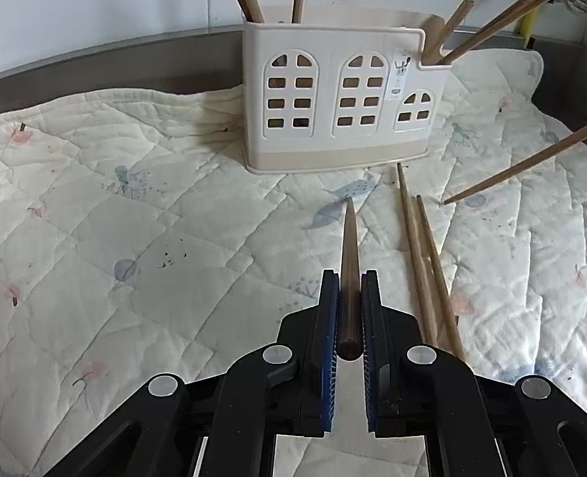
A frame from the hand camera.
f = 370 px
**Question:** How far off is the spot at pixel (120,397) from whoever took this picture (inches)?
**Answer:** Looks like 7.7 inches.

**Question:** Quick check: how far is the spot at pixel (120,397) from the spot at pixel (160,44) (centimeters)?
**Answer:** About 29.4 centimeters, straight-line.

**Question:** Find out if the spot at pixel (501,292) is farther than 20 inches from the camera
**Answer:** no

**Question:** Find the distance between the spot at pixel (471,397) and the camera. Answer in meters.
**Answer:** 0.065 meters, roughly.

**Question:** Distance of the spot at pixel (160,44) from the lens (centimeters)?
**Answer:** About 30.1 centimeters.

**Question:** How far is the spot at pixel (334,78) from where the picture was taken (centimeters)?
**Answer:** The depth is 28.0 centimeters.

